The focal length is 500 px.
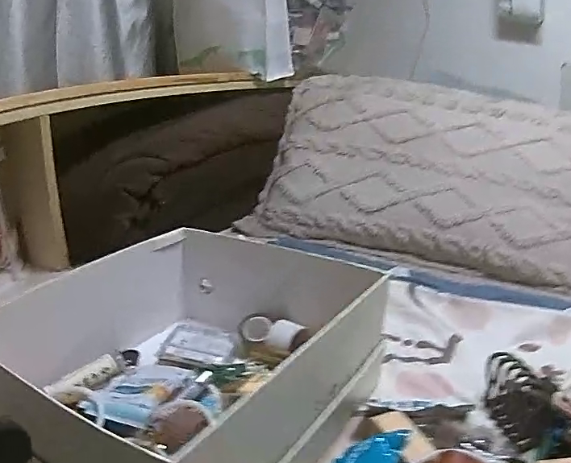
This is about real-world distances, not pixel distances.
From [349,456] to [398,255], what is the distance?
52.9cm

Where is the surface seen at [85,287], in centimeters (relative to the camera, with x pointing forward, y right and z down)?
(45.9, -19.7, 4.5)

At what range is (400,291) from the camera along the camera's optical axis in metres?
0.631

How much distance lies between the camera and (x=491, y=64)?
4.014 ft

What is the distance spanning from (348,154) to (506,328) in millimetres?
479

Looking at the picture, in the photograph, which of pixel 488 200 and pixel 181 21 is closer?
pixel 488 200

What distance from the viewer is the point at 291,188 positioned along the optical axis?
3.067ft

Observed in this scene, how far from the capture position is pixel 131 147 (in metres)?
0.787

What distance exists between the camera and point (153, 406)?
0.375 meters

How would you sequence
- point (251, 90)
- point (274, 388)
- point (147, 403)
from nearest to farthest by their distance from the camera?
point (274, 388), point (147, 403), point (251, 90)

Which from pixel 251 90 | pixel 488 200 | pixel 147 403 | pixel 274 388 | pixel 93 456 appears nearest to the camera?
pixel 93 456

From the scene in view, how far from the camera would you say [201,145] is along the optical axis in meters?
0.842

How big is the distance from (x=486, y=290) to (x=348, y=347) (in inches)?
13.08

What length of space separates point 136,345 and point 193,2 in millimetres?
811

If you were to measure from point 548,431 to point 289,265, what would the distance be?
0.977ft

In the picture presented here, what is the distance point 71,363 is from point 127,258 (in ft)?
0.396

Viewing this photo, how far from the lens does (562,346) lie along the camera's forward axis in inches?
19.06

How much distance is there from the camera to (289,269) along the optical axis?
0.513 meters

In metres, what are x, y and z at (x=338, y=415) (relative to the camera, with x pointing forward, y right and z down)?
(0.381, 0.041, 0.148)

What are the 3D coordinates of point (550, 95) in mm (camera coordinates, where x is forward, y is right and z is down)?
(1148, 665, -392)

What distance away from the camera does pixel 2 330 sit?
377mm

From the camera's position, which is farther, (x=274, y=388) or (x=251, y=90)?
(x=251, y=90)
